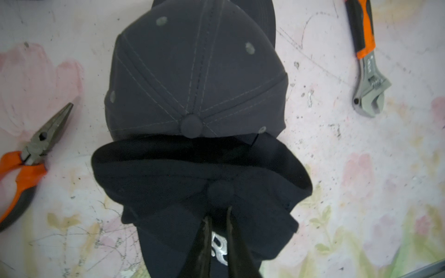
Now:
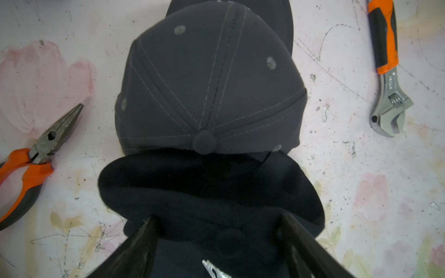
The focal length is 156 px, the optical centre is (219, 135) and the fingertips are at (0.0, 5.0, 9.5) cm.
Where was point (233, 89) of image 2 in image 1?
[215, 74]
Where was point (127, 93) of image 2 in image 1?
[115, 85]
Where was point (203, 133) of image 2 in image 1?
[189, 118]
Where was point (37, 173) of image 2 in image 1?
[30, 174]
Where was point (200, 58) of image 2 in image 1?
[181, 46]
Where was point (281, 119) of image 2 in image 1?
[263, 101]
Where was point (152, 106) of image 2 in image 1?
[139, 94]
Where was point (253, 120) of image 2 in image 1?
[237, 103]
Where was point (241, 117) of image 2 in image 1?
[225, 100]
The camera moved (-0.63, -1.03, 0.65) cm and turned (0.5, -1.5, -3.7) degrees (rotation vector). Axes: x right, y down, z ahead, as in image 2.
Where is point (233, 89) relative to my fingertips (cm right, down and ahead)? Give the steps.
In image 1: (215, 74)
Lens distortion: small
With the camera's turn undone = (215, 74) rotated by (-0.5, 1.5, 3.7) degrees = (223, 76)
Parallax in y = 76 - 89 = -13 px
Pixels from centre = 76 - 135 = -59 px
Depth = (focal length · move down - pixels from centre · move ahead) / parallax = (156 · (-1.03) - (-59) · 0.65) / (-13) = (-160.68 - (-38.35)) / (-13) = -122.33 / (-13) = 9.4 cm
Right of the camera ≈ 0.9 cm
Down from the camera ≈ -2.6 cm
From the fingertips = (right, down, depth) - fingertips = (0.9, -2.6, 9.4) - (0.0, 5.0, 9.5) = (0.9, -7.6, -0.1) cm
Between the fingers? no
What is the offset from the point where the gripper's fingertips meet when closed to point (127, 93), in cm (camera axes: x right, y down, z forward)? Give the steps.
In image 1: (115, 85)
Lens distortion: small
With the camera's turn undone = (115, 85) rotated by (-0.5, 1.5, 3.7) degrees = (124, 81)
Parallax in y = 81 - 93 = -12 px
Pixels from centre = 81 - 135 = -54 px
Depth = (focal length · move down - pixels from centre · move ahead) / parallax = (156 · (-1.03) - (-54) · 0.65) / (-12) = (-160.68 - (-35.1)) / (-12) = -125.58 / (-12) = 10.5 cm
Right of the camera ≈ -6.2 cm
Down from the camera ≈ -2.6 cm
From the fingertips = (right, down, depth) - fingertips = (-6.2, -2.6, 10.5) - (0.0, 5.0, 9.5) = (-6.2, -7.6, 1.0) cm
Between the fingers? no
